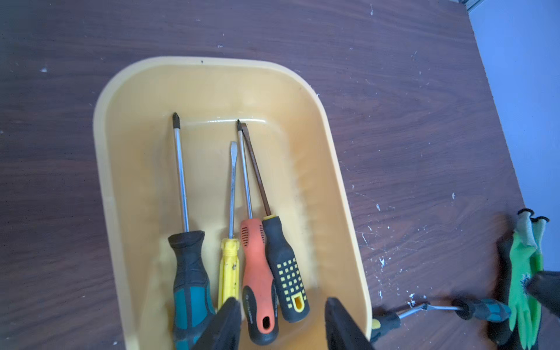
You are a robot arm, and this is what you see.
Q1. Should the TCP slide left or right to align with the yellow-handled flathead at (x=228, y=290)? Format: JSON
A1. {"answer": "left"}

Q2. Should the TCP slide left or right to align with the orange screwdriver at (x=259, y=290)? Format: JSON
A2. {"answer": "left"}

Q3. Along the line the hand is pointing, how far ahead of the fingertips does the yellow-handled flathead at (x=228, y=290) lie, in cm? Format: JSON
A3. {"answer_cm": 5.1}

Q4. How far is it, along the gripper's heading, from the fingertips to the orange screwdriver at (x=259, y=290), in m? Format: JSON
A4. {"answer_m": 0.050}

